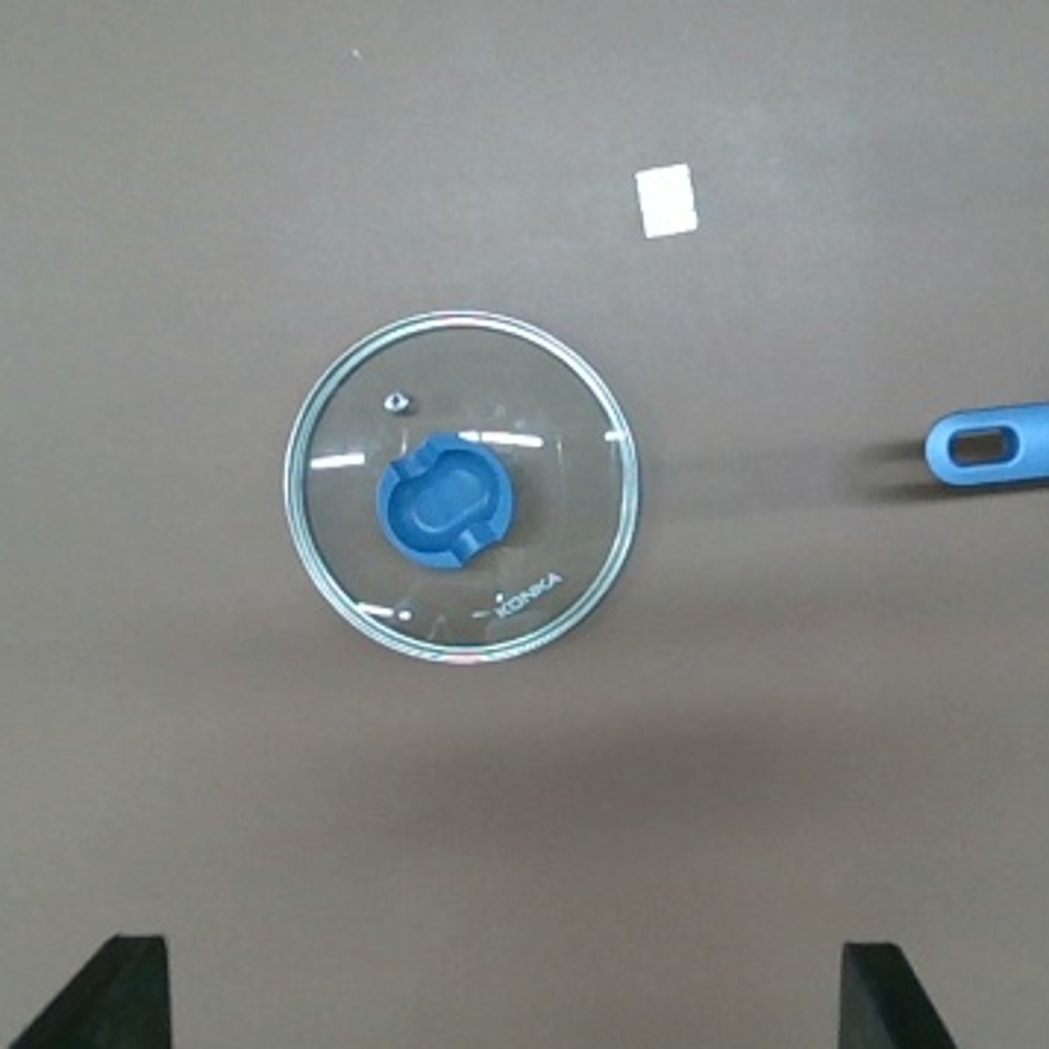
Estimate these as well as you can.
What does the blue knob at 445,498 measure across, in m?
About 0.061 metres.

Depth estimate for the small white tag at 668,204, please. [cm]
Estimated at 53.5 centimetres.

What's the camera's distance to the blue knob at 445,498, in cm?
Around 51.6 centimetres.

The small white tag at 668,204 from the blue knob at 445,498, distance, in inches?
6.8 inches

